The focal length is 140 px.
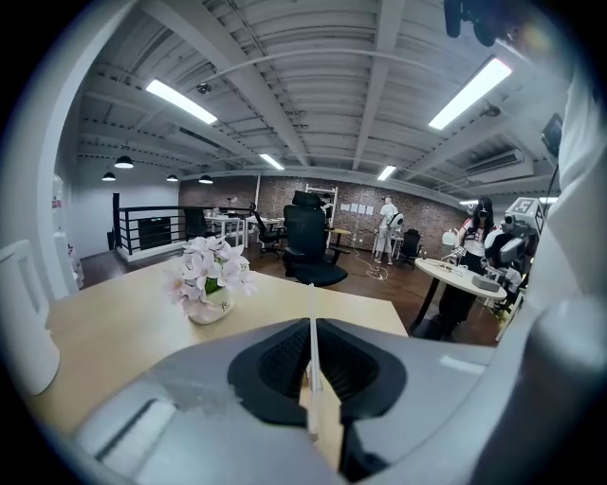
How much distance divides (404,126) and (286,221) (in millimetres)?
2571

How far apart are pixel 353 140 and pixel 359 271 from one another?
2.840 metres

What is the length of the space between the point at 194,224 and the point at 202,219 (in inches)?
8.86

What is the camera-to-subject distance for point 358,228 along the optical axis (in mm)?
4499

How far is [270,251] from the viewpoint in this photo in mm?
3282

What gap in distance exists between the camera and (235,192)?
457.7 cm

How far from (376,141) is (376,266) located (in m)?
2.816

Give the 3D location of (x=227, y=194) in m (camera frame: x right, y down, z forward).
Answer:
(-2.851, -1.805, 4.612)

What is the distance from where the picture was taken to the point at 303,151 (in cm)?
343.9

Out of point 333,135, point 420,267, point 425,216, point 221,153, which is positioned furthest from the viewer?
point 425,216

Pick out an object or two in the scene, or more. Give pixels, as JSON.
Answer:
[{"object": "card", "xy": [312, 360]}]

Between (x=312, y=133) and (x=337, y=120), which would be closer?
(x=337, y=120)

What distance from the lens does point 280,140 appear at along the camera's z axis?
10.045 feet

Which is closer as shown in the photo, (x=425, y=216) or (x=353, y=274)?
(x=353, y=274)

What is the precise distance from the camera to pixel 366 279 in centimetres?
248.2

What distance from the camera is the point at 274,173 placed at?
14.535ft

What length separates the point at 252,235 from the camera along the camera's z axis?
4223 mm

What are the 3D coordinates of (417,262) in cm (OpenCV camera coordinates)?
(106.3, 17.4, 116.7)
